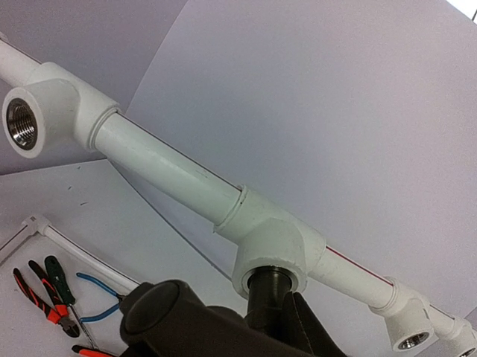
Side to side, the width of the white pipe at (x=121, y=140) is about 0.021 meters.
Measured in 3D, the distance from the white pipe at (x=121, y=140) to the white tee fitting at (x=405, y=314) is 0.237 meters.
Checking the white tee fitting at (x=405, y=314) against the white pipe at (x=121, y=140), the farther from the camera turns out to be the white tee fitting.
